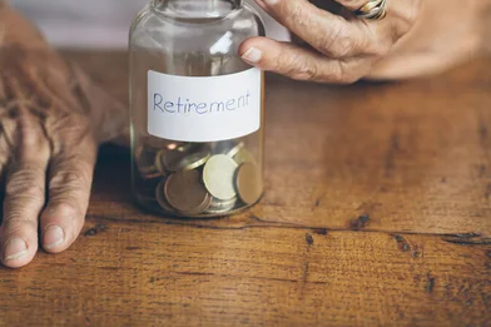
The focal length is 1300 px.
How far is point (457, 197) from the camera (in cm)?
70.2
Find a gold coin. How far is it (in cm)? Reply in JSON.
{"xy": [221, 177], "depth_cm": 66.9}
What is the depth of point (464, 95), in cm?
82.7
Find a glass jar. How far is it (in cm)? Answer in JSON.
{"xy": [194, 84], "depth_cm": 64.3}
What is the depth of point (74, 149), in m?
0.714
